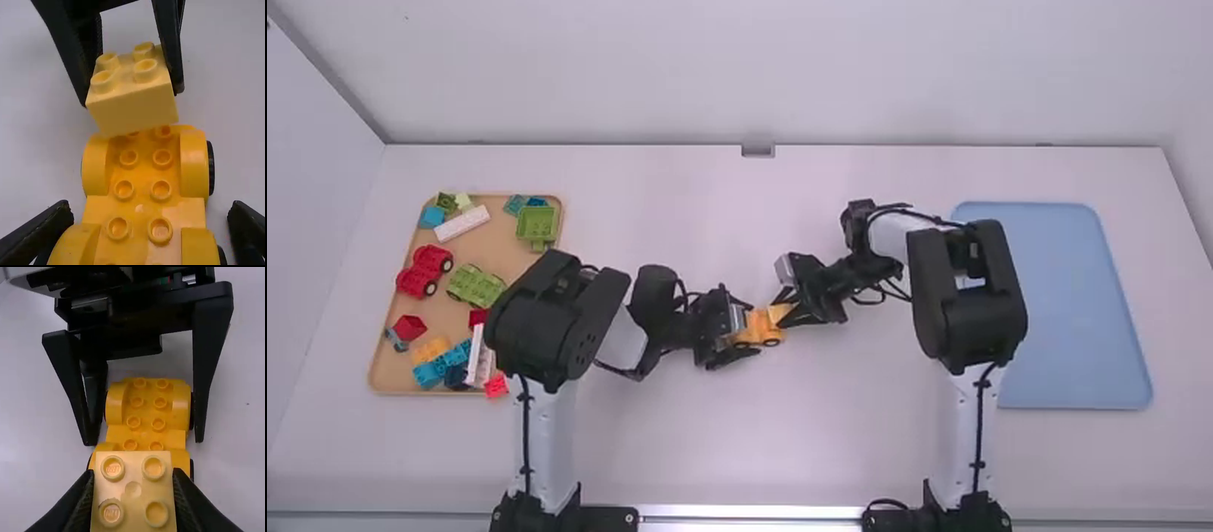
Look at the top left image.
To get my fingers lined up with the block at x=132, y=107, which way and how far do I move sideways? Left: 0.7 cm
